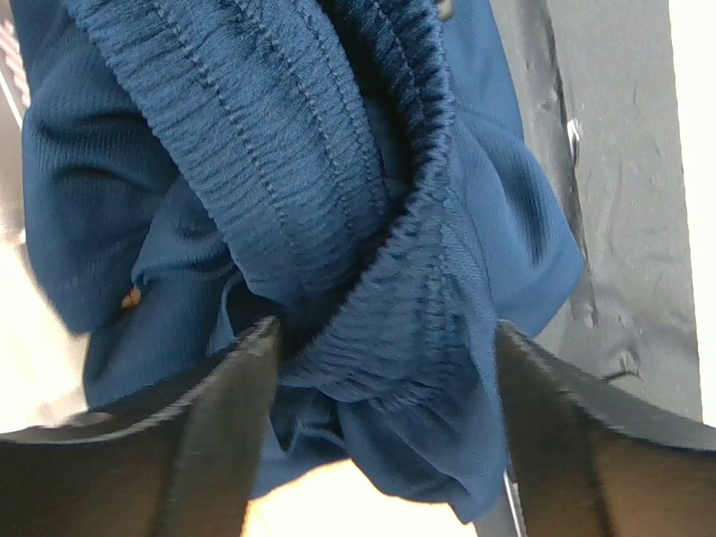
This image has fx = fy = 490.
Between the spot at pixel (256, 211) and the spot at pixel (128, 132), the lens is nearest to the spot at pixel (256, 211).
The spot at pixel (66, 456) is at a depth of five centimetres.
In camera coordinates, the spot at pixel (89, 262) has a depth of fifteen centimetres.
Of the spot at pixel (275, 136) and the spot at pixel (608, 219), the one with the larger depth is the spot at pixel (608, 219).
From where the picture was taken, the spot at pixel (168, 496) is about eight centimetres away.
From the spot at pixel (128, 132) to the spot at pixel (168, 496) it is eleven centimetres.
